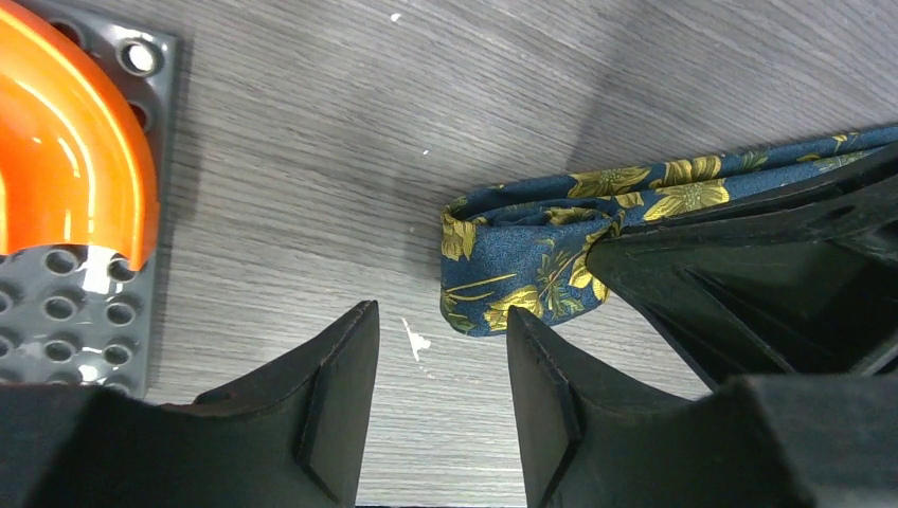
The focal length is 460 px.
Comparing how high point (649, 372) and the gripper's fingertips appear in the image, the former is lower.
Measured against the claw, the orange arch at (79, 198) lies left.
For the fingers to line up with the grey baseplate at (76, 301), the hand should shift 12 cm left.
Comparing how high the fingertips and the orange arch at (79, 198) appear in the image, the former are lower.
